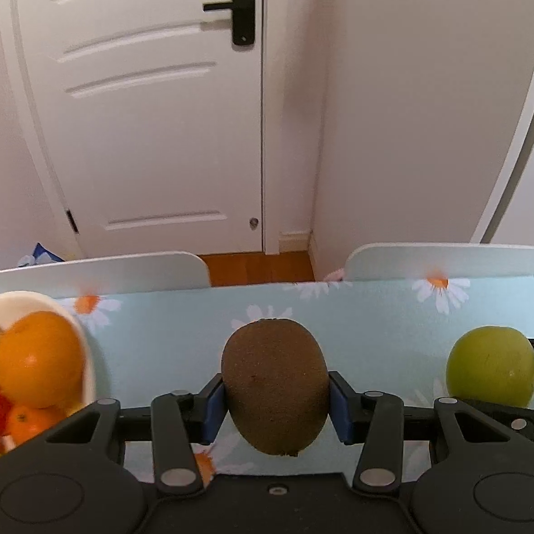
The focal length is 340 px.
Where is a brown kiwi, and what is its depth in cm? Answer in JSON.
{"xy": [273, 362], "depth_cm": 13.0}
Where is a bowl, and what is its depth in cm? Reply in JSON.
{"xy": [5, 309], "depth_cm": 20.0}
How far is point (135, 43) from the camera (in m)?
0.686
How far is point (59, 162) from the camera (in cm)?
92.6
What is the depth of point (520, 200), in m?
0.303
